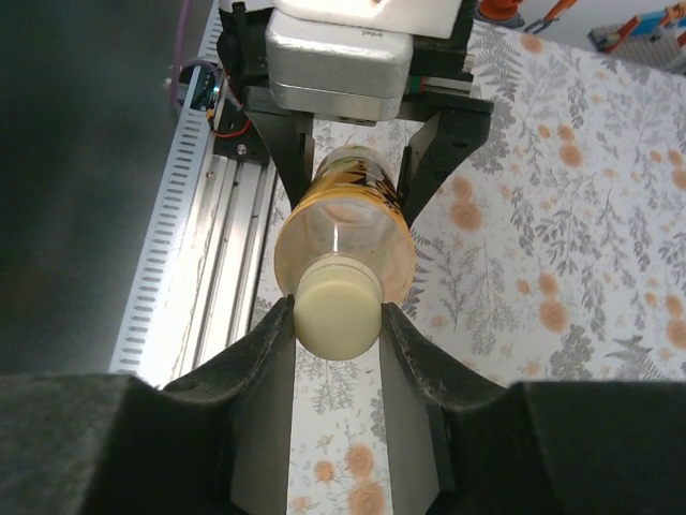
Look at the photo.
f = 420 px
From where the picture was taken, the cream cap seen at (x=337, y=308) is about 135mm away.
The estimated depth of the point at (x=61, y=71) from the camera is 521mm.
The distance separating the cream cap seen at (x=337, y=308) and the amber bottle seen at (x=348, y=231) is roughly 42mm.
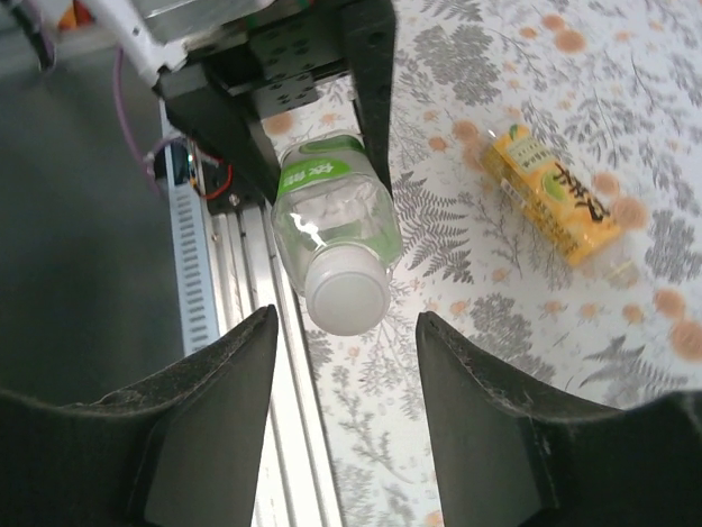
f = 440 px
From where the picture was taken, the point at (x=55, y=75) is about 671mm away.
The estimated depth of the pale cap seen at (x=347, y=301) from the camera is 164mm.
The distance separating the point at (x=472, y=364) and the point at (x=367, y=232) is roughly 103mm.
